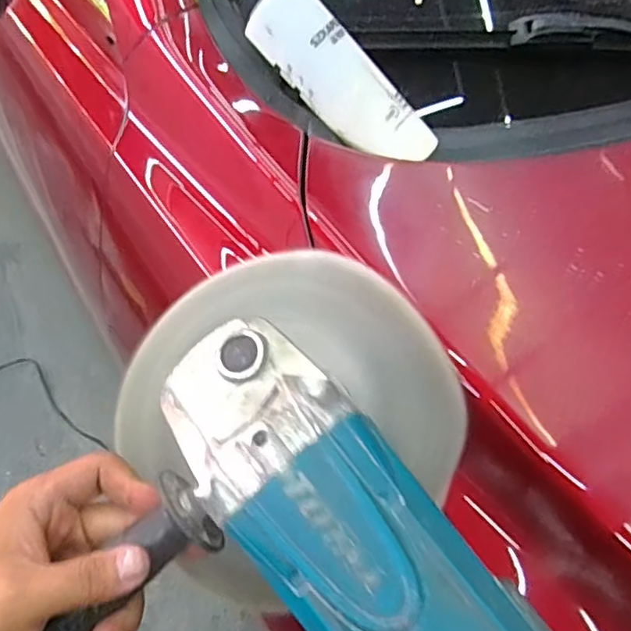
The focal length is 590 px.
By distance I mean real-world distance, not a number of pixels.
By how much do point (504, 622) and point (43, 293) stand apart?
5.433ft

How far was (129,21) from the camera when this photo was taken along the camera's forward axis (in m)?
0.507

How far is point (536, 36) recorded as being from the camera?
20.67 inches

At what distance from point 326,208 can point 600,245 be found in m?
0.198

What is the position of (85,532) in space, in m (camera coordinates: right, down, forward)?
(-0.127, 0.119, 0.311)

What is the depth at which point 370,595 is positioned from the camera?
0.232 meters

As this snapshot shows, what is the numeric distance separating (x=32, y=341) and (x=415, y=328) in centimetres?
148.5

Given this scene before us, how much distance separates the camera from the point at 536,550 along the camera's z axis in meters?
0.367

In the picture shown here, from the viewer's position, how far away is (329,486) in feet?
0.815

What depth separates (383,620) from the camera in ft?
0.748

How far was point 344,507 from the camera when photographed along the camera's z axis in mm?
245

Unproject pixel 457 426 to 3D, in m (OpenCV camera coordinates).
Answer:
(0.089, 0.071, 0.373)

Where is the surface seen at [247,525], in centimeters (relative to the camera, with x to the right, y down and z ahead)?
(-3.0, 9.3, 25.4)

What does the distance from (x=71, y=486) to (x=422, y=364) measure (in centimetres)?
21.6

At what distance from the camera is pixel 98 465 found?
305mm

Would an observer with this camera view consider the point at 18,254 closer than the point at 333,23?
No

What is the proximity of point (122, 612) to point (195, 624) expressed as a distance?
1054 millimetres

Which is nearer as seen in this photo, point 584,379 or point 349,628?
point 349,628

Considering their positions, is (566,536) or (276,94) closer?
(566,536)

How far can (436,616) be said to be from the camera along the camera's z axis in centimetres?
22.7

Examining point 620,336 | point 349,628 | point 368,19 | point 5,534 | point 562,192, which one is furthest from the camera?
point 368,19

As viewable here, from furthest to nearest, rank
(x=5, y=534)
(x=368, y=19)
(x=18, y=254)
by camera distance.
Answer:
(x=18, y=254)
(x=368, y=19)
(x=5, y=534)

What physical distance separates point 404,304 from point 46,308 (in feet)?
4.904
